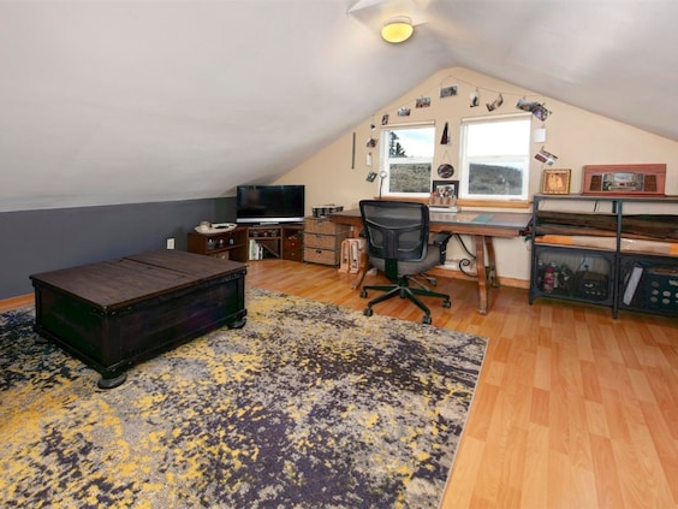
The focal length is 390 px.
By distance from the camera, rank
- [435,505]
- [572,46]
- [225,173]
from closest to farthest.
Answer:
[435,505]
[572,46]
[225,173]

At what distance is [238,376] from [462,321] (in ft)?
5.70

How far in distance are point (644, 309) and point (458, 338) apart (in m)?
1.53

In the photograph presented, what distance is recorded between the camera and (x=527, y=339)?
2667 mm

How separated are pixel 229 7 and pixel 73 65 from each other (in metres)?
0.82

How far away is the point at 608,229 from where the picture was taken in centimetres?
305

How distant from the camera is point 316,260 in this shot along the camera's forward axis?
4.78 metres

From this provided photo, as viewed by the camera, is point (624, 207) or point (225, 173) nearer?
point (624, 207)

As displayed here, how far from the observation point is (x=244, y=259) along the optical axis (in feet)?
16.0

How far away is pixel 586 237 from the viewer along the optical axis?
122 inches

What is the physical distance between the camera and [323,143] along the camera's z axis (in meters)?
4.74

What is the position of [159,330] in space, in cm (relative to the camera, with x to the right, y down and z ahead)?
(-103, 43, 218)

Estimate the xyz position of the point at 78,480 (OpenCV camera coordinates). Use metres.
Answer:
(-0.92, 0.80, 1.35)

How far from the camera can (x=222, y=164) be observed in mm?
3961

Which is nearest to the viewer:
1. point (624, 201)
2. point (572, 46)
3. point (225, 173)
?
point (572, 46)

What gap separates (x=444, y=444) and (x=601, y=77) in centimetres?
239

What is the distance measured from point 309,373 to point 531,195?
2858mm

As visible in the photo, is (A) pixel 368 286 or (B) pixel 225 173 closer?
(A) pixel 368 286

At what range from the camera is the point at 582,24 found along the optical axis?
6.15 ft

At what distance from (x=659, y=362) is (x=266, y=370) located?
2.33 metres

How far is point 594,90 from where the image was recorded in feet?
9.04

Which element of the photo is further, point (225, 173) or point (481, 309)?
point (225, 173)

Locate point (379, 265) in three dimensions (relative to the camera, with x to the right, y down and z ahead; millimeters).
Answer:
(324, 88, 3136)
